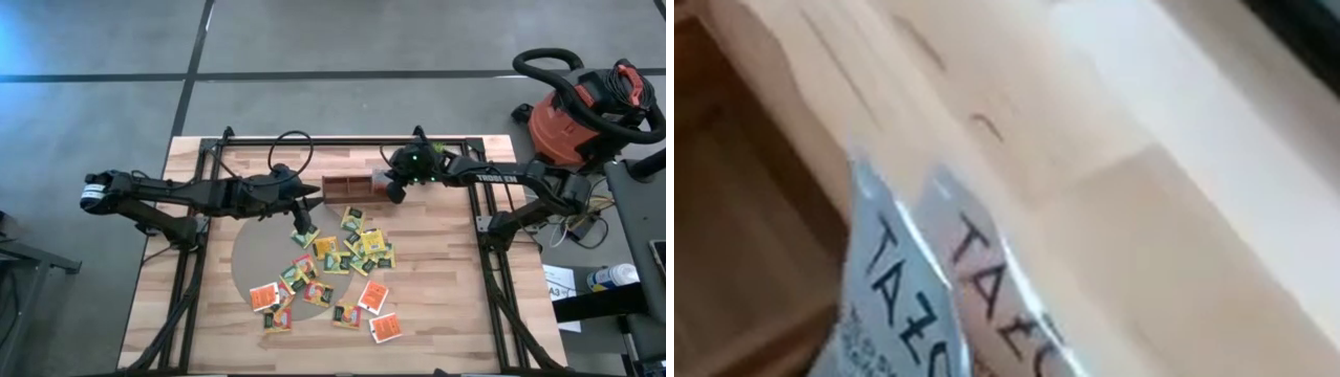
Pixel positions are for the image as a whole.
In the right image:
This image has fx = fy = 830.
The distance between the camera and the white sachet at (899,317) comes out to 5 in.
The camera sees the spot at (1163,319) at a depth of 8 in.
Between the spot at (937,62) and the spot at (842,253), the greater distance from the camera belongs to the spot at (937,62).
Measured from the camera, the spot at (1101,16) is 10 in away.
